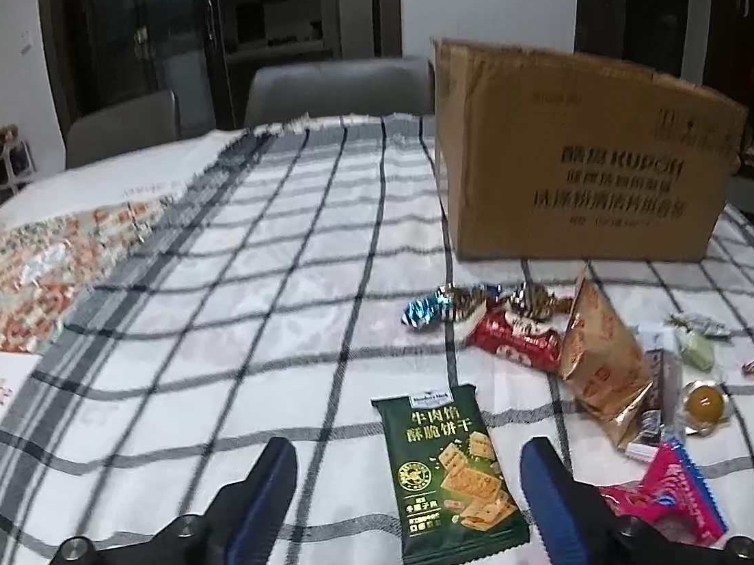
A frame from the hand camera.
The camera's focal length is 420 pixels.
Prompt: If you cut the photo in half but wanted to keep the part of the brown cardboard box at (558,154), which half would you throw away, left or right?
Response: left

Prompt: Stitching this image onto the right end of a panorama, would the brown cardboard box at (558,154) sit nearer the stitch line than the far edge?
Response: no

